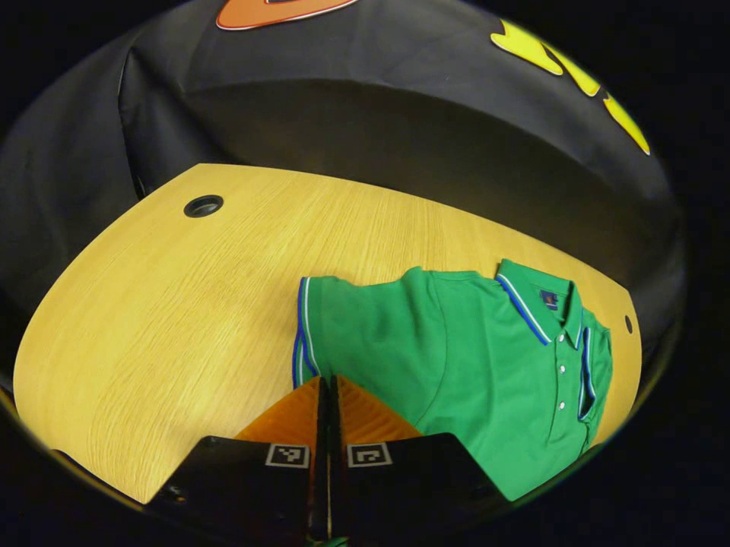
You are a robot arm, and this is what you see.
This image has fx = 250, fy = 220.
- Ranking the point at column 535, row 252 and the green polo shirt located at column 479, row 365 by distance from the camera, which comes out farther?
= point at column 535, row 252
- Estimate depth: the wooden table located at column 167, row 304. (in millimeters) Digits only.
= 150
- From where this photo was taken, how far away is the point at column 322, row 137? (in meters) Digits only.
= 0.285
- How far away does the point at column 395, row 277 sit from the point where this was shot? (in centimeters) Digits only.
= 21.5
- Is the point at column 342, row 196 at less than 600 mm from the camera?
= yep
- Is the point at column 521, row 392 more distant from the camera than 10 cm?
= yep
